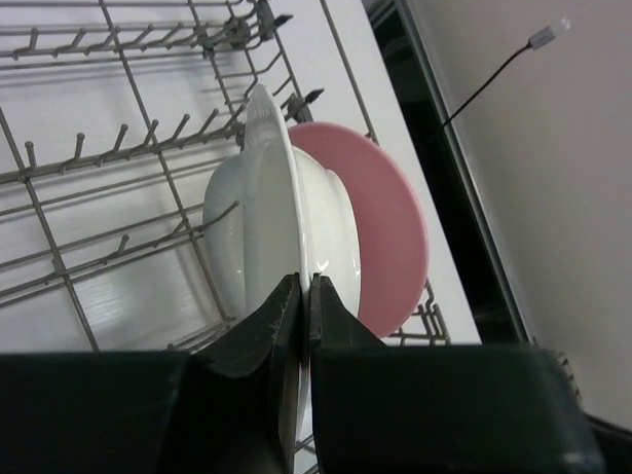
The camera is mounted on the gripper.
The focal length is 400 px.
the pink plate at pixel 393,233 camera range:
30.7 centimetres
more distant: pixel 517,204 or pixel 137,307:
Pixel 517,204
distance camera to pixel 429,201:
61.9 centimetres
camera range to pixel 524,88:
67.0 centimetres
